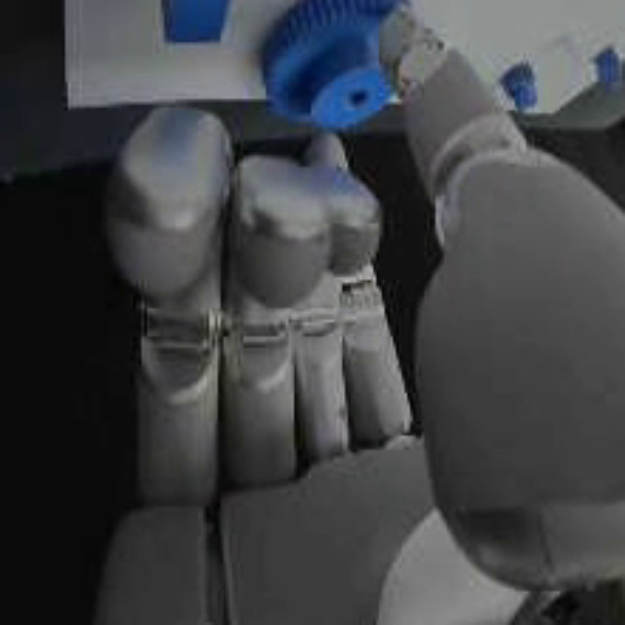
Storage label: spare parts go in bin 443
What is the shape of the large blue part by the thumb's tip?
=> Round with a toothed edge
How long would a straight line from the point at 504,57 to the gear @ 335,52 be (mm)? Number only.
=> 128
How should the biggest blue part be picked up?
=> Grip it gently by its raised hub so that the ridges around its edge aren't damaged.
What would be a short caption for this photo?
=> Robot hand beside a blue gear
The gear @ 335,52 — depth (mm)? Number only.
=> 109
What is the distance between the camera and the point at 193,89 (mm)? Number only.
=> 128
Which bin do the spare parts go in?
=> Bin 443
